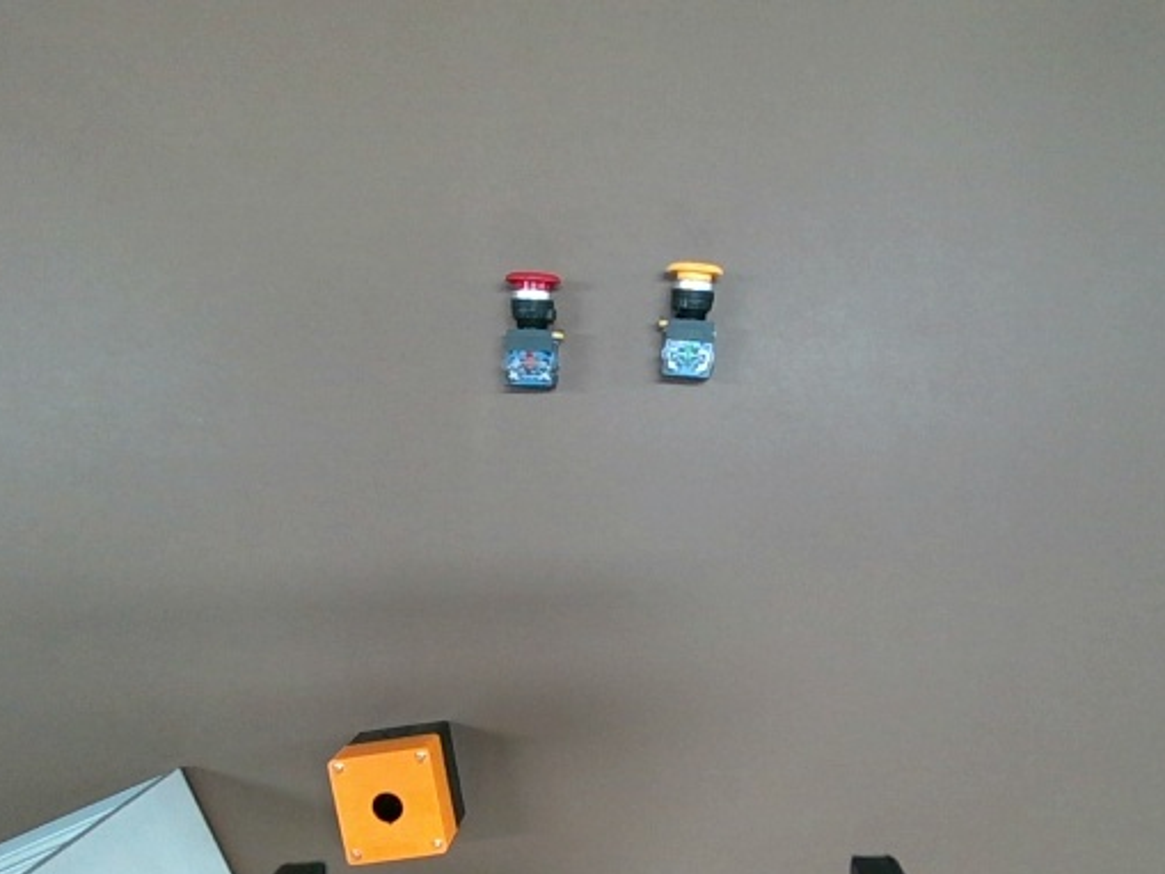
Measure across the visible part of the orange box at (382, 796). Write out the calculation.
Physical size ≈ 8.4 cm
Edges: (336, 805), (457, 784)
Size in pixels = √((457 − 336)² + (805 − 784)²) = 123 px
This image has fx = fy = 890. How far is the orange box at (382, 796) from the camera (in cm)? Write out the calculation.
Distance = focal length × physical size / size in pixels = 890 × 8.4 / 123 = 60.8 cm
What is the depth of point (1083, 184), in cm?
61.2
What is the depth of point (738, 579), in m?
0.652
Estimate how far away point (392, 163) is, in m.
0.616
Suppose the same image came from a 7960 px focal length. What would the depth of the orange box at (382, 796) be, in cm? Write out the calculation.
Distance = focal length × physical size / size in pixels = 7960 × 8.4 / 123 = 543.6 cm
